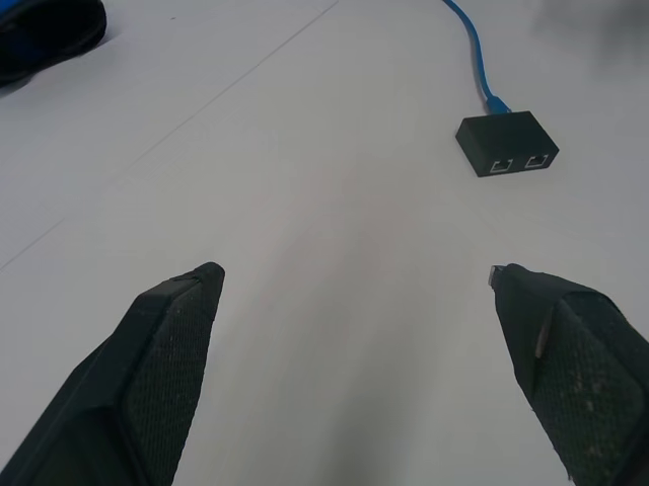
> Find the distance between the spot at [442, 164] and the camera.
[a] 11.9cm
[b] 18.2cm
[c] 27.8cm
c
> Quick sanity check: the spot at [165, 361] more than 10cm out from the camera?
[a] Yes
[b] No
b
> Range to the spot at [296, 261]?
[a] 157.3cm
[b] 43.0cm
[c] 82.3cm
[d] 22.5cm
d
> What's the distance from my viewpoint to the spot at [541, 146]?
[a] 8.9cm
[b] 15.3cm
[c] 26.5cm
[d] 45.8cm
c
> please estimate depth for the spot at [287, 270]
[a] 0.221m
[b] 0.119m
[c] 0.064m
a
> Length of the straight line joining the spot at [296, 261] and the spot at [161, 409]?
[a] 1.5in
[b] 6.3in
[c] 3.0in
b
